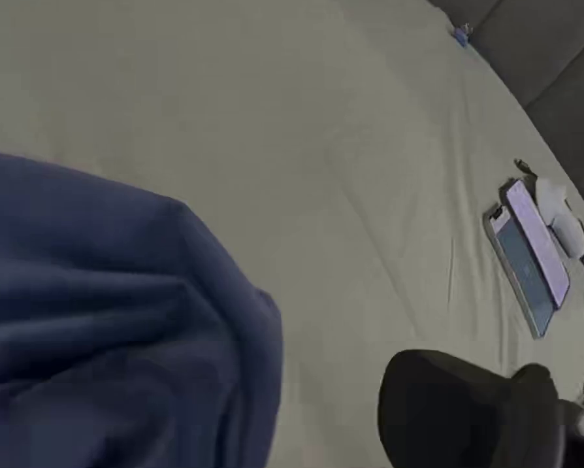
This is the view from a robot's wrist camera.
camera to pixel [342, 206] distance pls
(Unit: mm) 243 millimeters
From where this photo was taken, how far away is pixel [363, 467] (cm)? 17.4 centimeters
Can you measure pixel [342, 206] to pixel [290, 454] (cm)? 14.9 centimeters
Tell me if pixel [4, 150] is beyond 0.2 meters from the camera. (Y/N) N
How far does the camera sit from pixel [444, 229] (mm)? 299 millimeters
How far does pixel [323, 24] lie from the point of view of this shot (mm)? 359 millimeters
